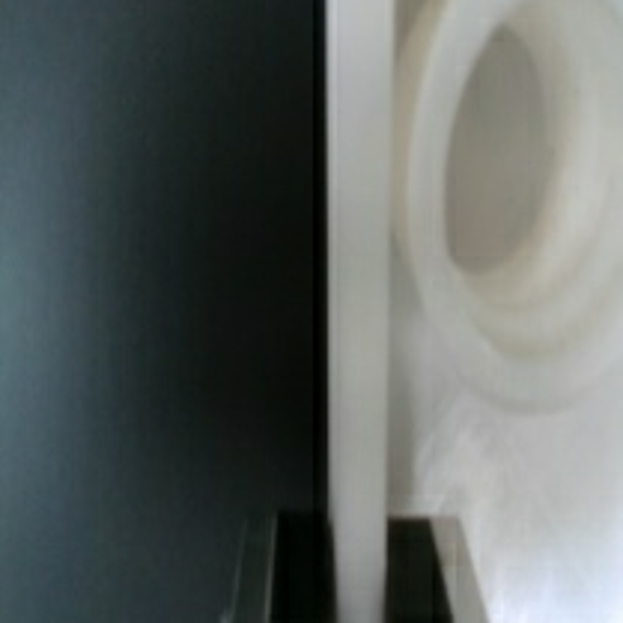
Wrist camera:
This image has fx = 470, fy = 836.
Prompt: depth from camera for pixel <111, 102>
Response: About 8.9 cm from the camera.

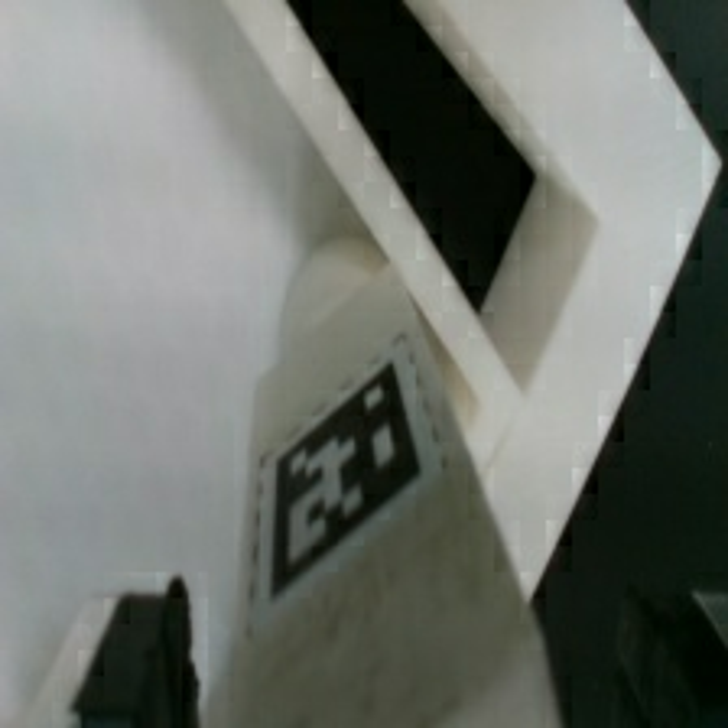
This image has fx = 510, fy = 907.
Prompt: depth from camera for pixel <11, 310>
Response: About 11.6 cm from the camera.

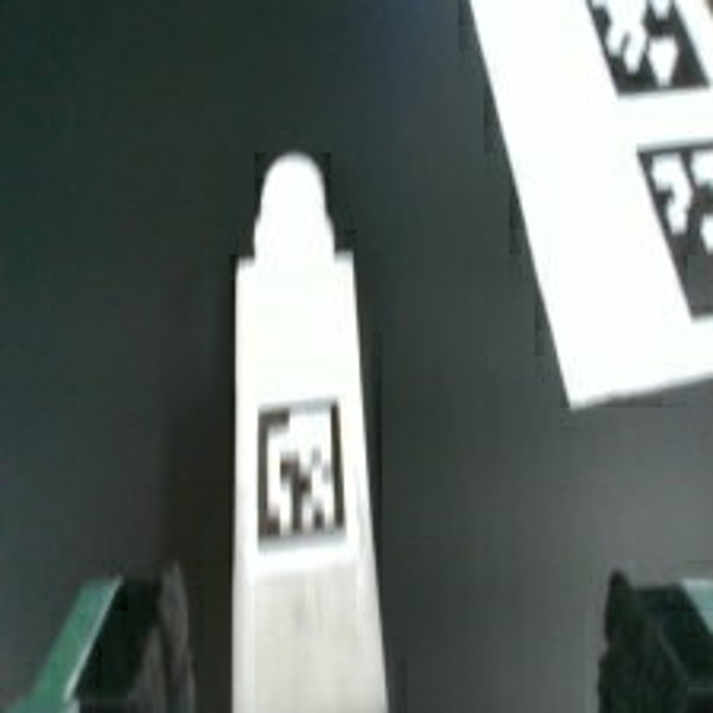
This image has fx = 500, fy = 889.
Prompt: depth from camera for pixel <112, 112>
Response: About 18.4 cm from the camera.

